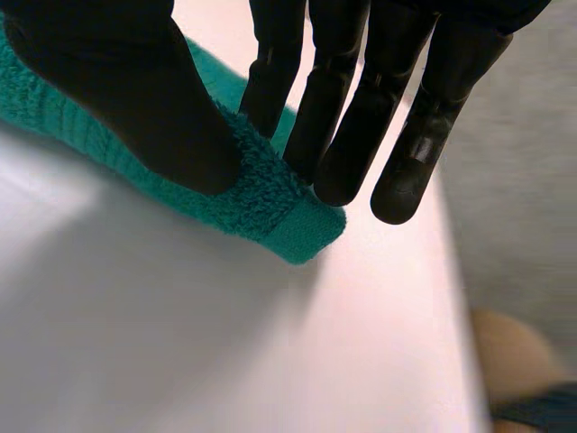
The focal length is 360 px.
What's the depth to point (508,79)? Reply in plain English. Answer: Somewhere near 0.545 m.
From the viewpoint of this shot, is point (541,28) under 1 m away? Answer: Yes
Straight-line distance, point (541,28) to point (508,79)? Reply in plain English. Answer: That's roughly 0.074 m.
